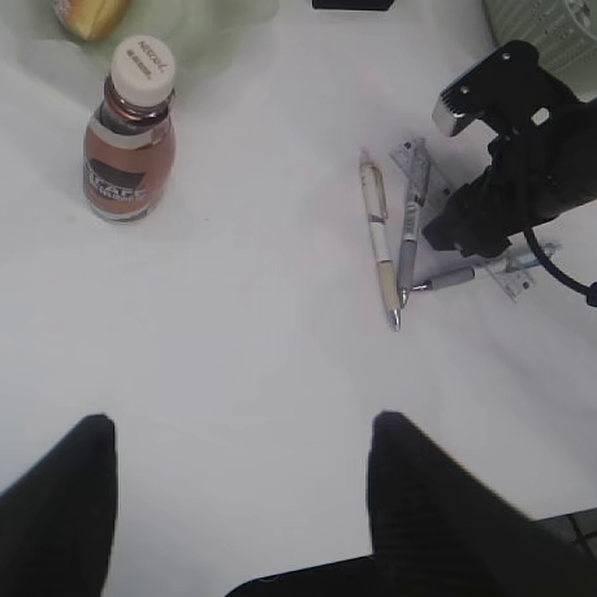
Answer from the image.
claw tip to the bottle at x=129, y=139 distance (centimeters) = 27.4
